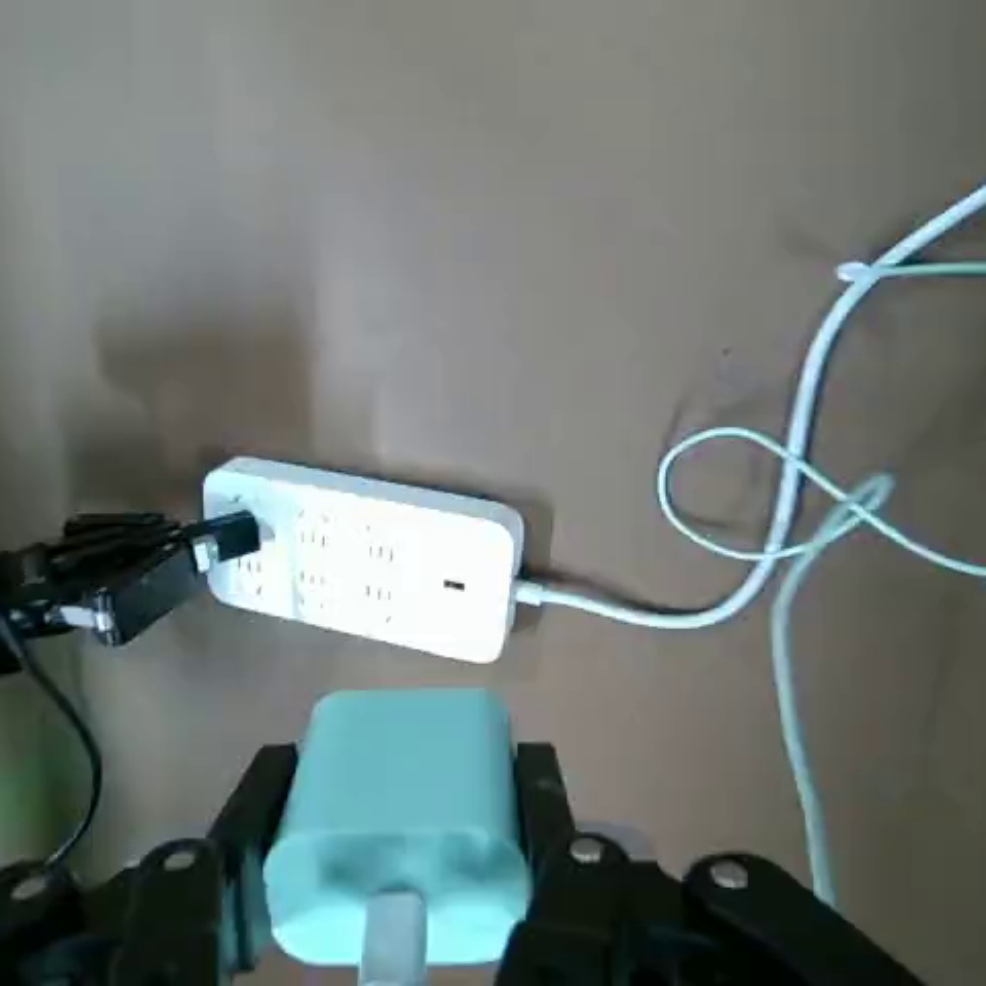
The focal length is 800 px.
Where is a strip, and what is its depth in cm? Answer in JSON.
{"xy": [368, 557], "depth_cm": 43.8}
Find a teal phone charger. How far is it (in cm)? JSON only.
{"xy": [401, 812], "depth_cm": 12.9}
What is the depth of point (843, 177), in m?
0.340
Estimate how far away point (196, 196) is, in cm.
42.2
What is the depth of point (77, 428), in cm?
49.6
